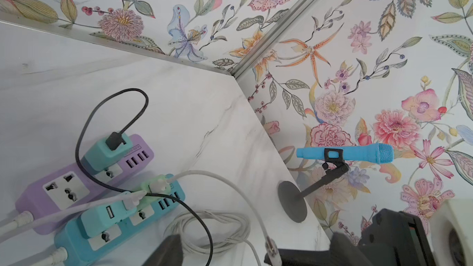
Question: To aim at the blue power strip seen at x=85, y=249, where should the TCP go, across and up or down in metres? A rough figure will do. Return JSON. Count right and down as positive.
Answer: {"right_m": -0.18, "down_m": 0.14}

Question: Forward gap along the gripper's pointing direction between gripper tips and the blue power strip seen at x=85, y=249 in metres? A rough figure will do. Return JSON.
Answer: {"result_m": 0.10}

